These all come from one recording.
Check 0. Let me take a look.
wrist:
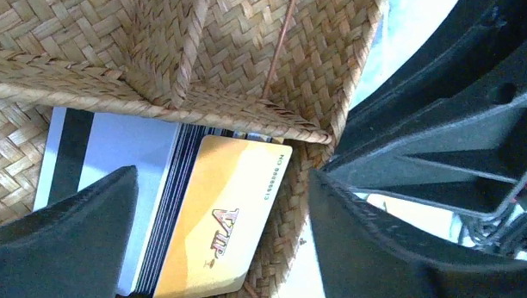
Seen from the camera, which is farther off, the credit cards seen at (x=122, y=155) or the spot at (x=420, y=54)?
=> spot at (x=420, y=54)
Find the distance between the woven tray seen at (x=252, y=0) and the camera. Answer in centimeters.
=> 19.0
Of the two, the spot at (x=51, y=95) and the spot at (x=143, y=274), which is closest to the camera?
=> spot at (x=51, y=95)
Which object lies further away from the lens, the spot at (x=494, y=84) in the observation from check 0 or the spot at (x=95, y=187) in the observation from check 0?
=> spot at (x=494, y=84) in the observation from check 0
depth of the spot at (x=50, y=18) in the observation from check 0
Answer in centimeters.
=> 14.1
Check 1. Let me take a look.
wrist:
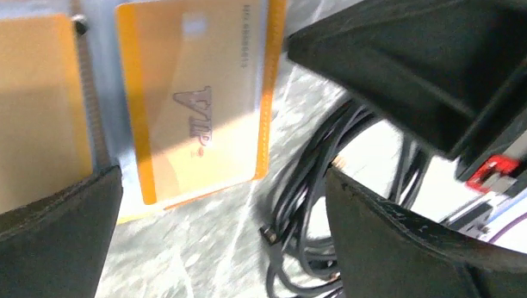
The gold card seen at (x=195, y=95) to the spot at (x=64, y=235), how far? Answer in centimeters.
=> 7.2
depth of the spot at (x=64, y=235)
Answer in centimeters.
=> 9.8
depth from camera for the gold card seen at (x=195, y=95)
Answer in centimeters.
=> 14.7
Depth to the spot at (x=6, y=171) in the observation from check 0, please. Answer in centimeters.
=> 15.4
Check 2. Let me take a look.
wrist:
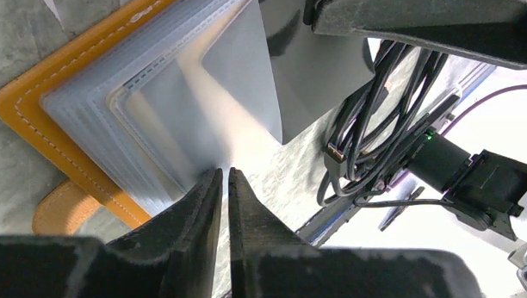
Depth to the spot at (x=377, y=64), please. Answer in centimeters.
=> 24.0
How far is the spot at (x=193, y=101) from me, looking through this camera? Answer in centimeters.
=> 11.2
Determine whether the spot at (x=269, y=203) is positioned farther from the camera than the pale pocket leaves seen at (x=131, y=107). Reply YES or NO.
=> YES
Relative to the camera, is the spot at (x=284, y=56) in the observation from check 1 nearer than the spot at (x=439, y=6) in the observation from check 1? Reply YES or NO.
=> NO
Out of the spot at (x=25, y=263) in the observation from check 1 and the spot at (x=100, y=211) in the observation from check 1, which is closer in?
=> spot at (x=25, y=263) in the observation from check 1
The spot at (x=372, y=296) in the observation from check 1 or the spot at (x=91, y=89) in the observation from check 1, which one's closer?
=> spot at (x=372, y=296) in the observation from check 1
